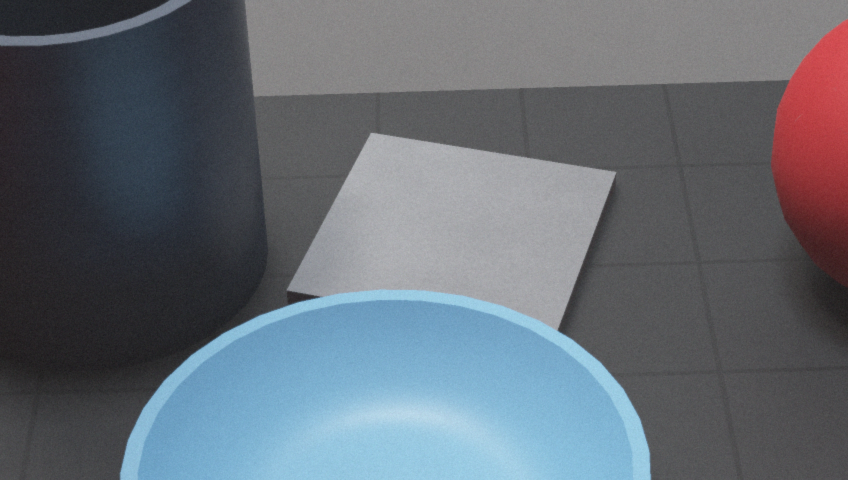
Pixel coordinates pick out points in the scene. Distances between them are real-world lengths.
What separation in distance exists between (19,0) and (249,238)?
7.1 cm

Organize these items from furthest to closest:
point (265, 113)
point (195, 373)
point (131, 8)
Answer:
1. point (265, 113)
2. point (131, 8)
3. point (195, 373)

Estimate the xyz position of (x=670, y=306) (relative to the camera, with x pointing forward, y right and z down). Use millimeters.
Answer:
(419, 51, 14)

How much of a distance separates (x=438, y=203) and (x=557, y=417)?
0.256 feet

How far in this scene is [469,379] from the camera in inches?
15.33

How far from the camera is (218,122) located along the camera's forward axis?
390 millimetres

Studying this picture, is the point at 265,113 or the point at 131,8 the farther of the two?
the point at 265,113

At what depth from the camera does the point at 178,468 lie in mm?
368

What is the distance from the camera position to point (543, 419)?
380mm

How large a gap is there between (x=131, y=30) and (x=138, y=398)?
3.12 inches

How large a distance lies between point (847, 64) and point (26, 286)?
0.164 metres

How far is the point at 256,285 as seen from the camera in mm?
426

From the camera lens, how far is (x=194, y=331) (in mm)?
412

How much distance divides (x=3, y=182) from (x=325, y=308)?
65 millimetres

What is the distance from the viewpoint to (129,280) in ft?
1.298

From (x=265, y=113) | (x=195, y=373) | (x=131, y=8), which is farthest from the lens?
(x=265, y=113)

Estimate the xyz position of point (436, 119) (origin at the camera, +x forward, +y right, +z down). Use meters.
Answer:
(0.472, 0.003, -0.028)

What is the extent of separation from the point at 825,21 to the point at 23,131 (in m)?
0.527

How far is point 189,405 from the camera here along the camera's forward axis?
376 mm

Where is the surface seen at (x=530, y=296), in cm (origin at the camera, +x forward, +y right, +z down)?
(41.7, 2.2, 1.2)

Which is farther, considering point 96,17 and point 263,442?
point 96,17

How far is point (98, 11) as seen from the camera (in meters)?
0.432
